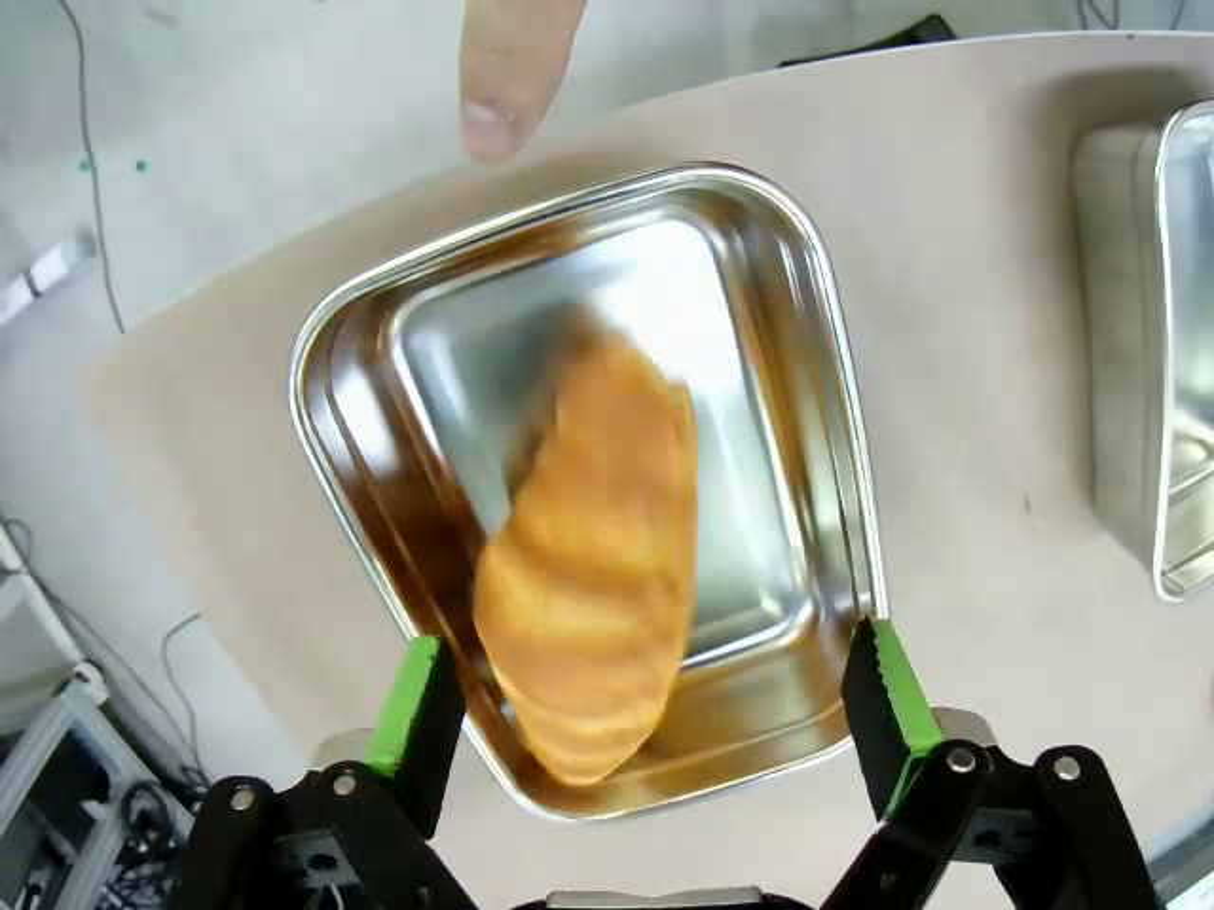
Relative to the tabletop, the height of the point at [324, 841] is 6 inches.
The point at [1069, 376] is 0 inches above the tabletop.
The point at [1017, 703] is 0 inches above the tabletop.
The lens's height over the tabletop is 8 inches.
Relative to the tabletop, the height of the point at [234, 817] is 6 inches.
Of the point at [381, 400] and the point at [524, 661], the point at [381, 400] is lower.
